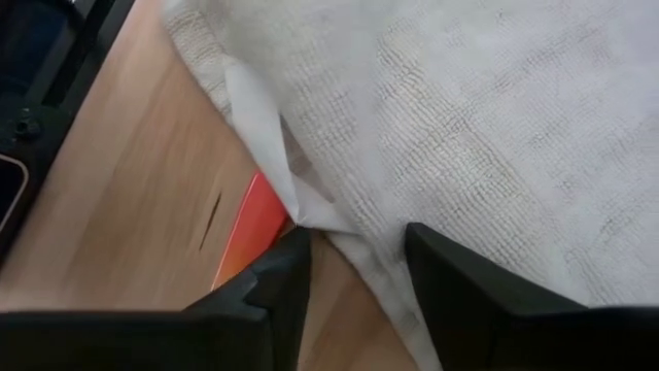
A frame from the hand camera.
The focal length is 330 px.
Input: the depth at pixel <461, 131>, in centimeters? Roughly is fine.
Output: 10 centimeters
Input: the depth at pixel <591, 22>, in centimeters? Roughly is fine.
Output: 12 centimeters
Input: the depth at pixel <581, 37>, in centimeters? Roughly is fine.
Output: 12 centimeters
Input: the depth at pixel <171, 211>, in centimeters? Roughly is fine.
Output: 10 centimeters
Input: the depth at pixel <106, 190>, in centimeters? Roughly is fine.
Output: 10 centimeters
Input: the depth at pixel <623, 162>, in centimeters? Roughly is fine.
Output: 11 centimeters
